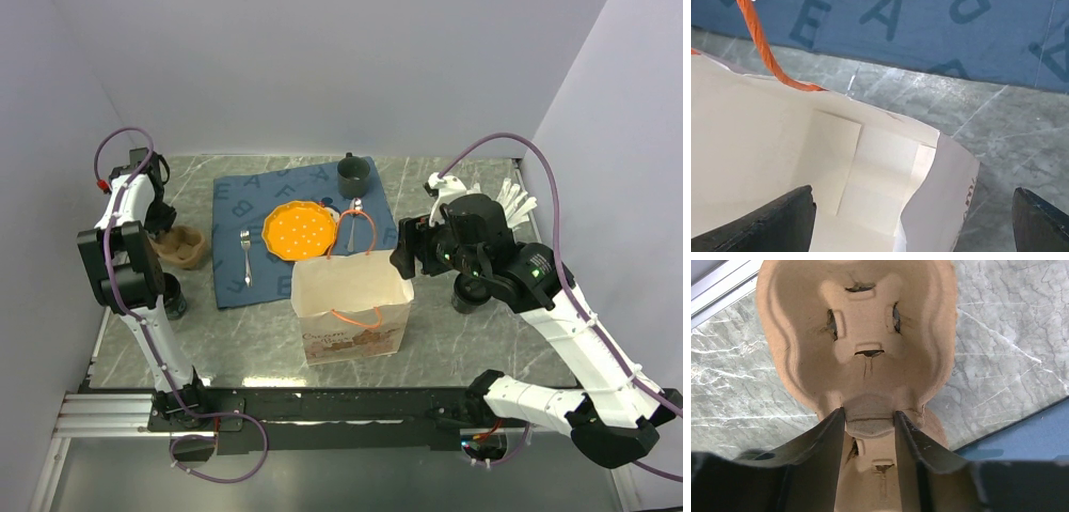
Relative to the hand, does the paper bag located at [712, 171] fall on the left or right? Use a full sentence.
The lateral correction needed for the paper bag located at [712, 171] is to the left.

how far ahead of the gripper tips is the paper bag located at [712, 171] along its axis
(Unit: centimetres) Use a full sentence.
The remaining forward travel before the fingers are even with the paper bag located at [712, 171] is 11.7 centimetres.

